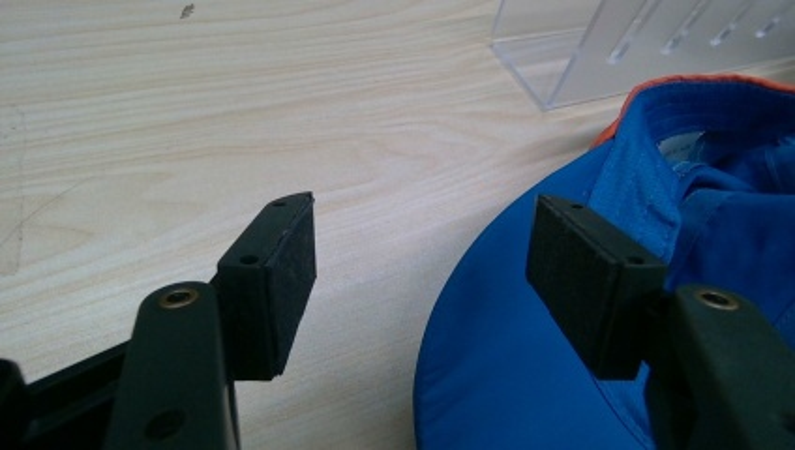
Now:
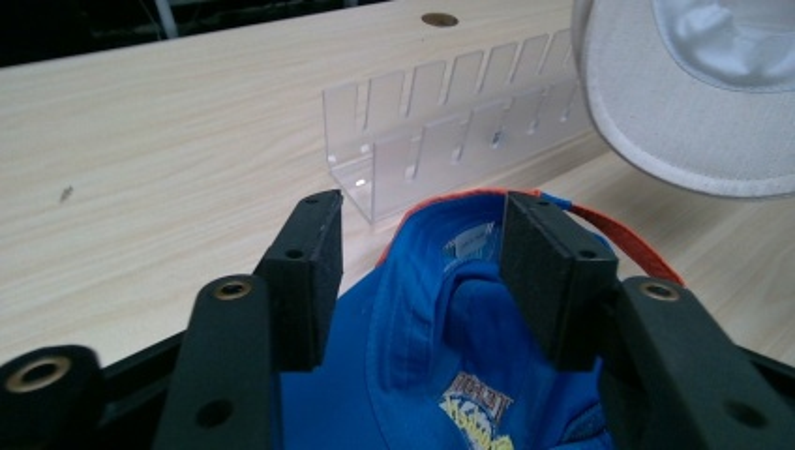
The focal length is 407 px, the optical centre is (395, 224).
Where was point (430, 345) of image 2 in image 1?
[670, 253]
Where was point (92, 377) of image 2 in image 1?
on the gripper
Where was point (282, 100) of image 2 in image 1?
out of view
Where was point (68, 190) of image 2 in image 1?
[189, 7]
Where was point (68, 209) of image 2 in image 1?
[190, 26]
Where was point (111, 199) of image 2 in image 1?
[238, 26]
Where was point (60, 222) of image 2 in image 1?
[183, 39]
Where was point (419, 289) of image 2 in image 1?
[656, 182]
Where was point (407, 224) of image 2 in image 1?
[637, 100]
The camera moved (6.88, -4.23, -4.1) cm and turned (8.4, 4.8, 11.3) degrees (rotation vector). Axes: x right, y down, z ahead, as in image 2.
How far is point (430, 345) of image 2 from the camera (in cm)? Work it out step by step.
Same point in image 1: (670, 253)
Lens distortion: small
Without the rotation = (670, 253) rotated by (-8.4, -4.8, -11.3) degrees = (632, 261)
Shift in x = 632 - 430 = 202 px
Pixels from centre = 632 - 395 = 237 px
Depth = (focal length × move right - pixels from centre × move ahead) / shift = (407 × 6.88 - 237 × (-4.1)) / 202 = (2800.16 - (-971.7)) / 202 = 3771.86 / 202 = 18.7 cm
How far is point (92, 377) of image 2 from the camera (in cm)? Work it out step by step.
Same point in image 1: it moves with the camera, so can't triangulate
Depth by eye ≈ 5.7 cm
